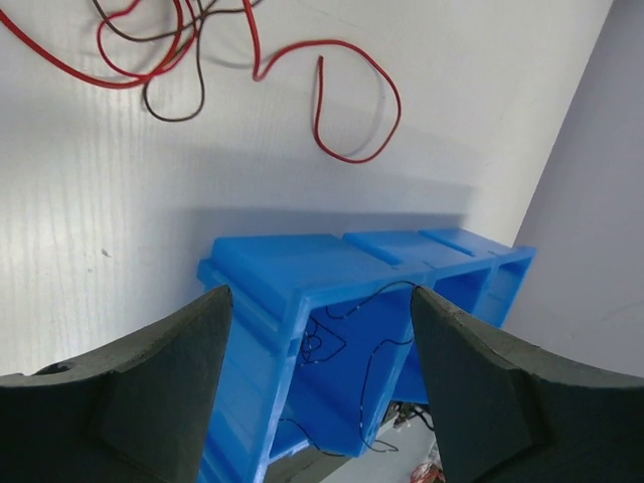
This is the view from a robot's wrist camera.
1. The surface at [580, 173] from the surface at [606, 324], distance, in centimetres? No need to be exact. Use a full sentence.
The vector from the surface at [580, 173] to the surface at [606, 324] has a length of 31 cm.
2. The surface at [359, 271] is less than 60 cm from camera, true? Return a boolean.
true
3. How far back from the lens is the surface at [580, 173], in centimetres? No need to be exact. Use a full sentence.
The surface at [580, 173] appears at a camera distance of 79 cm.
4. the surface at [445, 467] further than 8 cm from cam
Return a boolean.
true
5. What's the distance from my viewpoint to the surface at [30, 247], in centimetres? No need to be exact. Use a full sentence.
The depth of the surface at [30, 247] is 21 cm.
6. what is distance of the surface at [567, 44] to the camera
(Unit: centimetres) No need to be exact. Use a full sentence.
The estimated depth of the surface at [567, 44] from the camera is 62 cm.
